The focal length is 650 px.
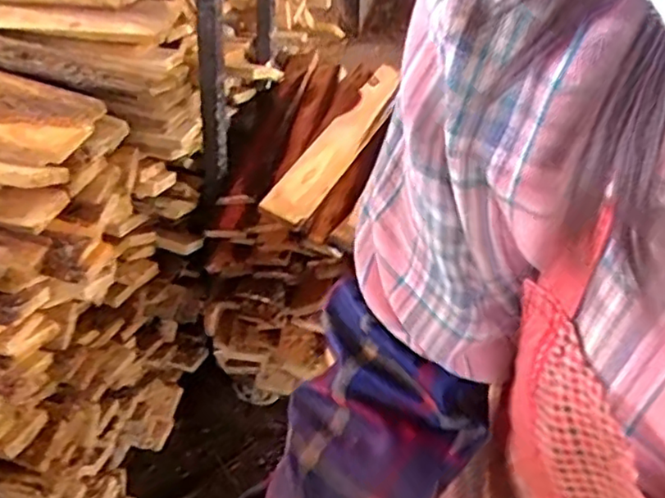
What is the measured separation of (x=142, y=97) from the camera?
3.233 feet

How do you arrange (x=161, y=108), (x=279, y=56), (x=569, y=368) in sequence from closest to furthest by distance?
(x=569, y=368) < (x=161, y=108) < (x=279, y=56)

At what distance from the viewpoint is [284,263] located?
1.114 metres

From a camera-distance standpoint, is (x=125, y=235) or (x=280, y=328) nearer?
(x=125, y=235)

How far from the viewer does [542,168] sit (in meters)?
0.237

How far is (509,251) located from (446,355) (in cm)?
7.6

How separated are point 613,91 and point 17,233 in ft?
2.677

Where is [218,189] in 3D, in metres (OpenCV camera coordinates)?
(-0.204, -0.107, 1.159)

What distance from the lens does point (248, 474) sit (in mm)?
1508

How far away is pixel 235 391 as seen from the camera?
1.586m

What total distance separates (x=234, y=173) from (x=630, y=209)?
103.7 cm

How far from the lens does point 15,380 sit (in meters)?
0.832

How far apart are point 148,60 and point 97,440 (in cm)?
64.3

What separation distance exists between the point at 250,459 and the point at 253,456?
1.0 centimetres

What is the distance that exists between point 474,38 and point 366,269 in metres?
0.162

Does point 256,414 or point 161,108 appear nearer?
point 161,108

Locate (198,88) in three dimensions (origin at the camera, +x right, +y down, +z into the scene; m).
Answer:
(-0.223, -0.266, 1.074)

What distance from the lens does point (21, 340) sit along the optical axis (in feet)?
2.807

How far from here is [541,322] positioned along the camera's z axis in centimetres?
28.2

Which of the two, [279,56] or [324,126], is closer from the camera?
[324,126]

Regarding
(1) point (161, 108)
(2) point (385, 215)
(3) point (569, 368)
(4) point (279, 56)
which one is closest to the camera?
(3) point (569, 368)

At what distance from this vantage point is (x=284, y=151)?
1.210 meters

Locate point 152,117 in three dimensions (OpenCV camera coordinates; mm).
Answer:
(-275, -201, 989)
